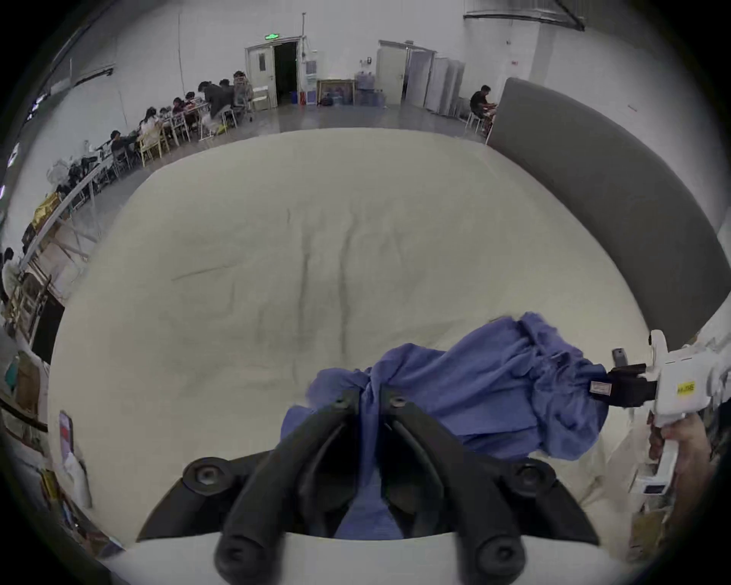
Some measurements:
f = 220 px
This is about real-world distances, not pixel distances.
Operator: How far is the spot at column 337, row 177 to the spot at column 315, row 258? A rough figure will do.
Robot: Just about 0.31 metres.
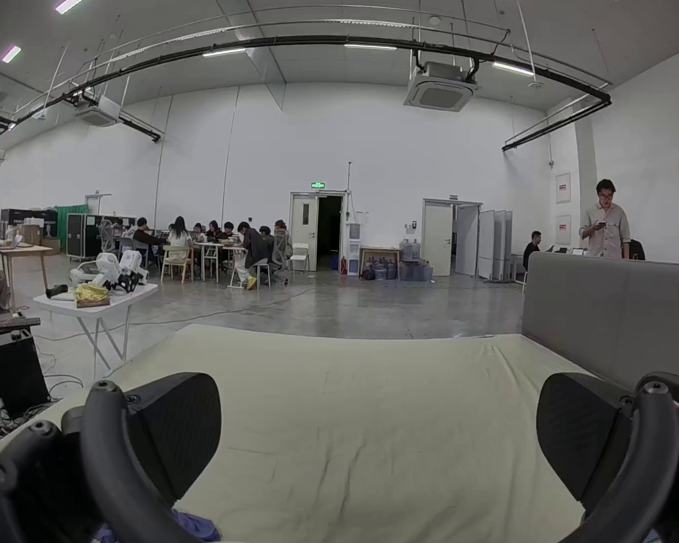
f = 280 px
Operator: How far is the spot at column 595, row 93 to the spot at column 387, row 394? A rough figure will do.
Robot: Just about 5.56 metres.
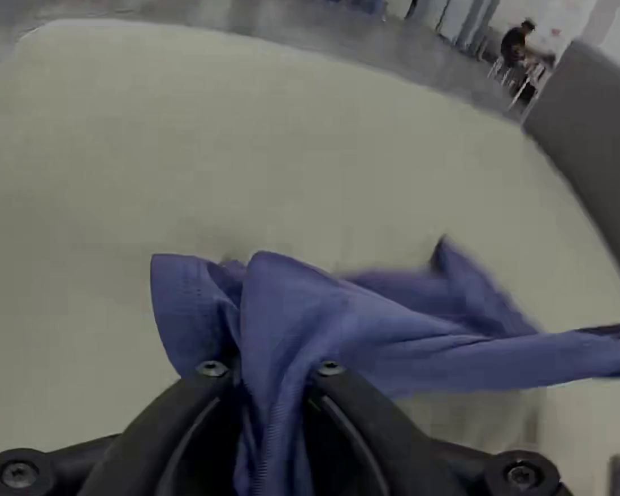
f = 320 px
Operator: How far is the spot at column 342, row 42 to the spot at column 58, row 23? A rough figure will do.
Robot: Just about 2.95 metres.
